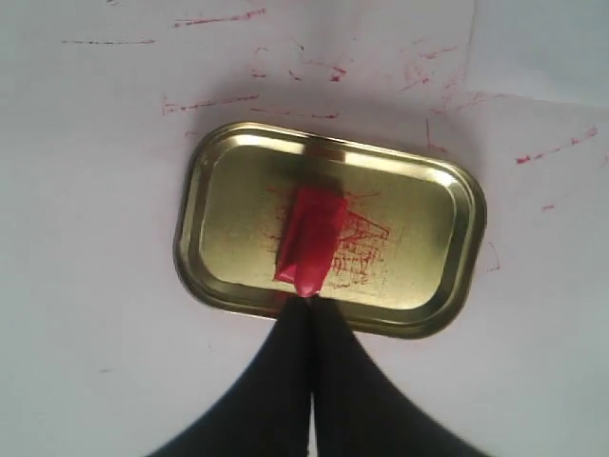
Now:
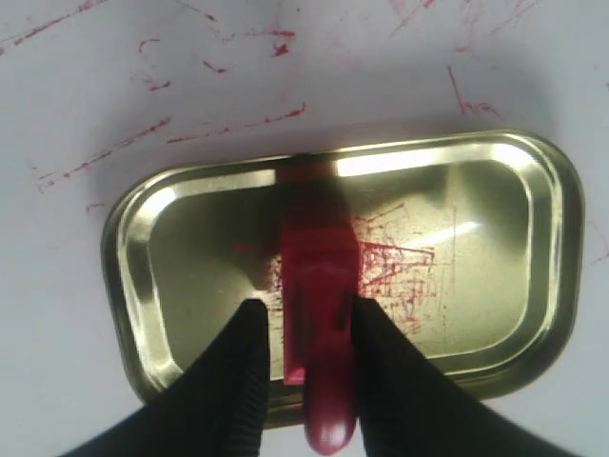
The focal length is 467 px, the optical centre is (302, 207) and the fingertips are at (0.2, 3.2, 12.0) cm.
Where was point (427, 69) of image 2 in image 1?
[414, 117]
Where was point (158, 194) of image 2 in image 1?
[233, 138]
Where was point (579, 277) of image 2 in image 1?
[475, 275]
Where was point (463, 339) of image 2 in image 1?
[393, 298]
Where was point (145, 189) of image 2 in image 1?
[227, 132]
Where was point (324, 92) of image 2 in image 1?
[351, 110]
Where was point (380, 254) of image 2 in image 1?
[355, 222]
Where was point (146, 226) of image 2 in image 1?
[217, 155]
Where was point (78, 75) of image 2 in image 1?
[215, 54]
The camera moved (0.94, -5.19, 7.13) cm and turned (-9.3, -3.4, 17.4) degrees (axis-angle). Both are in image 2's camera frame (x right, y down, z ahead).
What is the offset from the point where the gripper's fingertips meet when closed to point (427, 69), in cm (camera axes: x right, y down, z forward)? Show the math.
In image 1: (414, 117)
Lens distortion: small
Without the rotation = (414, 117) rotated by (9.3, 3.4, -17.4) degrees = (404, -2)
Parallax in y = -2 - 69 = -71 px
Pixels from centre = -2 - 207 = -209 px
Depth = (focal length * move down - pixels from centre * move ahead) / parallax = (467 * (-5.19) - (-209) * 7.13) / (-71) = (-2423.73 - (-1490.17)) / (-71) = -933.56 / (-71) = 13.1 cm
Right of the camera = (x - centre x) * depth / focal length = (427 - 302) * 13.1 / 467 = 3.5 cm
Down from the camera = (y - centre y) * depth / focal length = (69 - 207) * 13.1 / 467 = -3.9 cm
From the fingertips = (right, down, depth) - fingertips = (3.5, -3.9, 13.1) - (0.2, 3.2, 12.0) = (3.3, -7.1, 1.1) cm
Between the fingers? no
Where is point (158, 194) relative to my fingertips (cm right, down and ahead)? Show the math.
In image 1: (233, 138)
Lens distortion: small
Without the rotation = (233, 138) rotated by (9.3, 3.4, -17.4) degrees = (229, 81)
Parallax in y = 81 - 194 = -113 px
Pixels from centre = 81 - 207 = -126 px
Depth = (focal length * move down - pixels from centre * move ahead) / parallax = (467 * (-5.19) - (-126) * 7.13) / (-113) = (-2423.73 - (-898.38)) / (-113) = -1525.35 / (-113) = 13.5 cm
Right of the camera = (x - centre x) * depth / focal length = (158 - 302) * 13.5 / 467 = -4.2 cm
Down from the camera = (y - centre y) * depth / focal length = (194 - 207) * 13.5 / 467 = -0.4 cm
From the fingertips = (right, down, depth) - fingertips = (-4.2, -0.4, 13.5) - (0.2, 3.2, 12.0) = (-4.4, -3.6, 1.5) cm
Between the fingers? no
